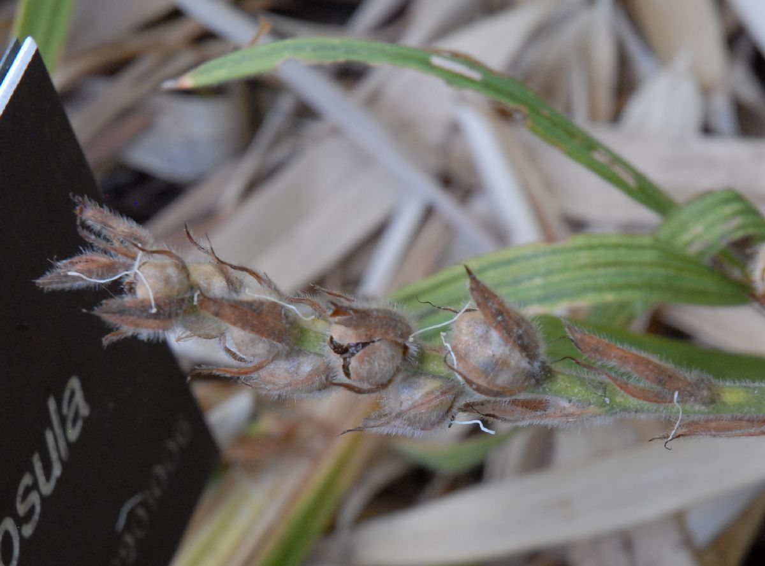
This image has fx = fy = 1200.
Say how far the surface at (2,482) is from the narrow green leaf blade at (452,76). 63 millimetres
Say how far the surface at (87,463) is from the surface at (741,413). 62 millimetres
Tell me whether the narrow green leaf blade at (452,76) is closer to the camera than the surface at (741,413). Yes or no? no
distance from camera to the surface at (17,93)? 105 millimetres
